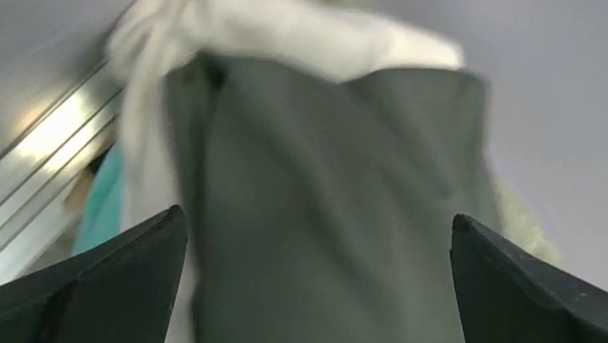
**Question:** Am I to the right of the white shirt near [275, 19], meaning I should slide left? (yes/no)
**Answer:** Yes.

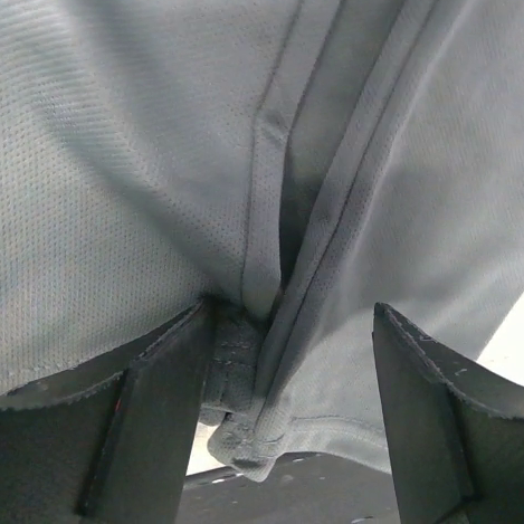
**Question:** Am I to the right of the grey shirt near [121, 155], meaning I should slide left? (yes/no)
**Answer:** Yes.

